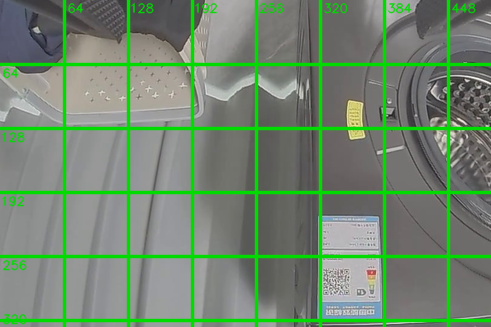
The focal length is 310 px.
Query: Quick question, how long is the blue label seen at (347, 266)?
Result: 110 mm.
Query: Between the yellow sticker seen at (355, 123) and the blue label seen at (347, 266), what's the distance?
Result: 172 mm.
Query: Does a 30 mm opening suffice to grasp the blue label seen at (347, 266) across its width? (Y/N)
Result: N.
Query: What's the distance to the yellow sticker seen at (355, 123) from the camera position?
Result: 372 mm.
